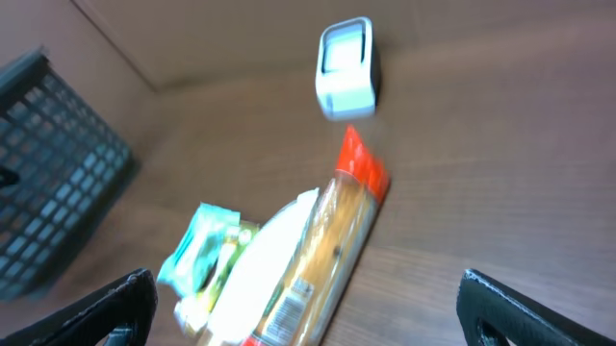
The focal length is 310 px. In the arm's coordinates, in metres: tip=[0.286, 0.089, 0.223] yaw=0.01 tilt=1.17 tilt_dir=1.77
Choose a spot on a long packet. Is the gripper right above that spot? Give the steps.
Long packet: at (331, 239)
Where the gripper would land: below the image
Offset right in the image ~ -0.057 m
Offset up in the image ~ 0.119 m
Image right, in the arm's axes = (cos(yaw), sin(yaw)) = (cos(0.01), sin(0.01)) = (1.000, 0.010)
Image up, in the arm's axes = (-sin(yaw), cos(yaw)) = (-0.010, 1.000)
Move = offset right * image right + offset up * image up = -0.057 * (1.000, 0.010) + 0.119 * (-0.010, 1.000) = (-0.058, 0.118) m
Goal = tip + move = (0.286, 0.089) + (-0.058, 0.118) = (0.228, 0.207) m
Distance to move = sqrt((-0.058)**2 + 0.118**2) = 0.131 m
Lined up (within 0.02 m)? 0.131 >= 0.02, so no
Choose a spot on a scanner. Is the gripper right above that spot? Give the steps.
Scanner: at (347, 66)
Where the gripper would land: below the image
Offset right in the image ~ -0.011 m
Offset up in the image ~ 0.390 m
Image right, in the arm's axes = (cos(yaw), sin(yaw)) = (cos(0.01), sin(0.01)) = (1.000, 0.010)
Image up, in the arm's axes = (-sin(yaw), cos(yaw)) = (-0.010, 1.000)
Move = offset right * image right + offset up * image up = -0.011 * (1.000, 0.010) + 0.390 * (-0.010, 1.000) = (-0.015, 0.390) m
Goal = tip + move = (0.286, 0.089) + (-0.015, 0.390) = (0.271, 0.479) m
Distance to move = sqrt((-0.015)**2 + 0.390**2) = 0.390 m
Lined up (within 0.02 m)? 0.390 >= 0.02, so no
